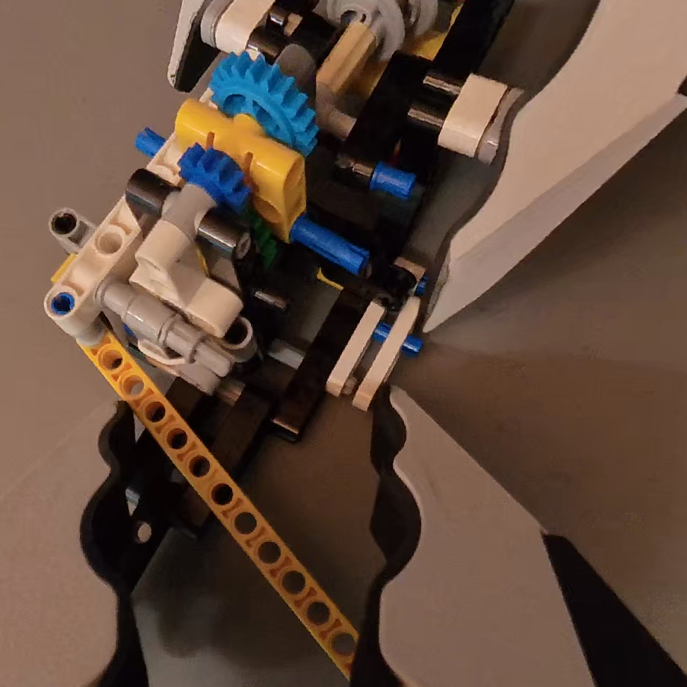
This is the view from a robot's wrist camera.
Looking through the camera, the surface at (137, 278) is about 12.0cm away.
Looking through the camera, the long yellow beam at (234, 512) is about 12.2cm away.
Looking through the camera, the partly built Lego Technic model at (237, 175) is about 11.2cm away.
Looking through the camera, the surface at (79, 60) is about 19.1cm away.
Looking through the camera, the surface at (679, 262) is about 17.0cm away.
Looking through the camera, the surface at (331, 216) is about 14.5cm away.
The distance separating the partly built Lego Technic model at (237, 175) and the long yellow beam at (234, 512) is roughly 6.5cm.
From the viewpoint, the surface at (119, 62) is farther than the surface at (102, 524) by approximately 10.0cm.
